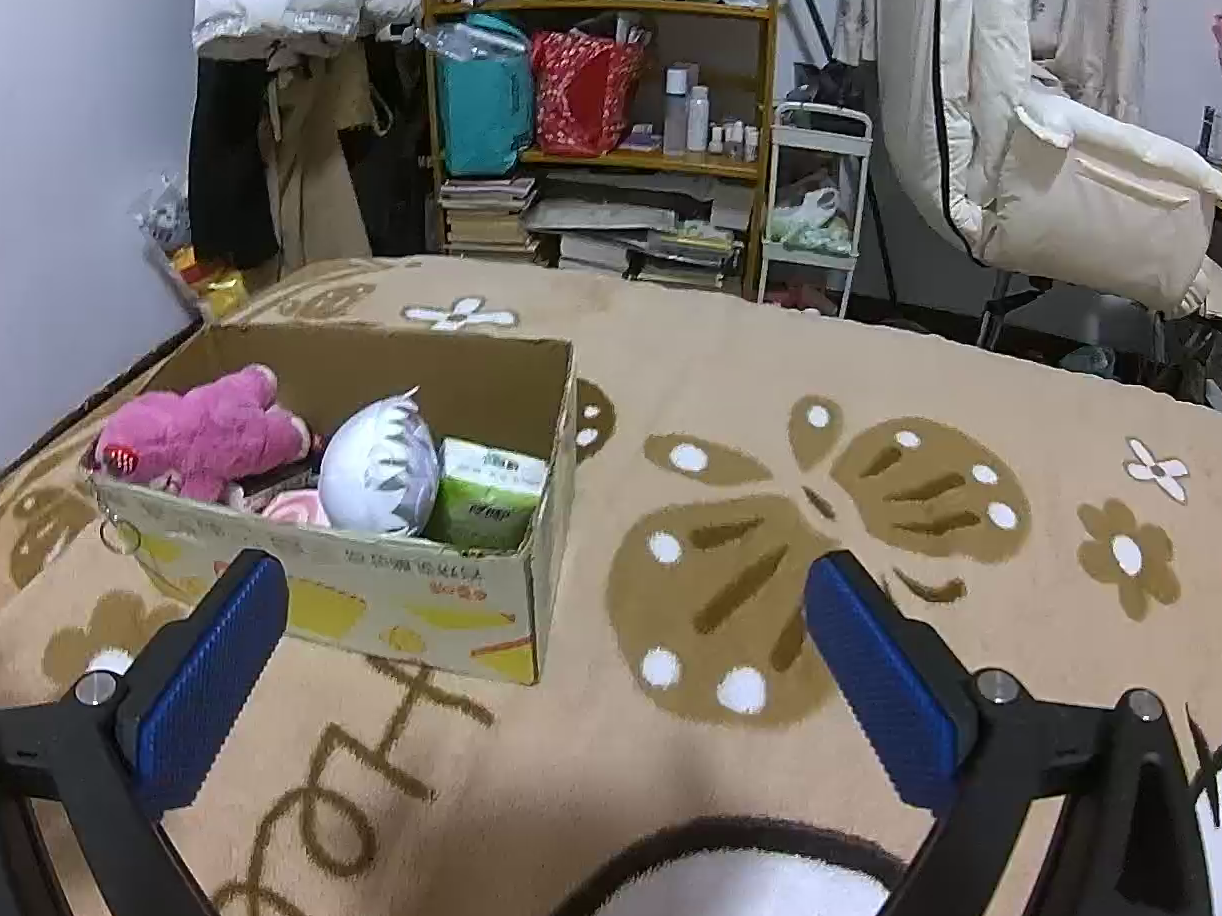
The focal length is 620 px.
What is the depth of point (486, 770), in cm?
24.0
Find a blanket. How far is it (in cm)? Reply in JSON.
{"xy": [850, 515], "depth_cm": 36.3}
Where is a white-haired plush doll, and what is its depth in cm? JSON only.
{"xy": [385, 470], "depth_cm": 22.6}
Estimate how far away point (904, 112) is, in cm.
77.7
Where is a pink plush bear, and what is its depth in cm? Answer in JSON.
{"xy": [200, 430], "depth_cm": 27.3}
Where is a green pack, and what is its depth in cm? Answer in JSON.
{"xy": [490, 495], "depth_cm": 27.3}
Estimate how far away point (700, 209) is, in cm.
125.7
